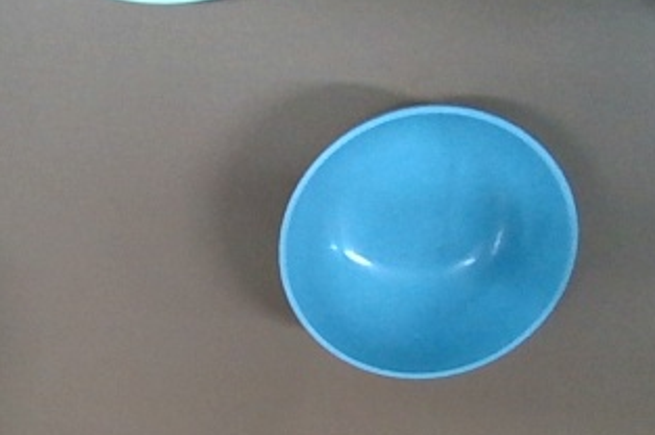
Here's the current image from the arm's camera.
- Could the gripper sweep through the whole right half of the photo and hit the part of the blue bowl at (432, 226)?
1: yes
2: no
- 1
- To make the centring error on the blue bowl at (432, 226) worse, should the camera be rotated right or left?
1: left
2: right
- 1
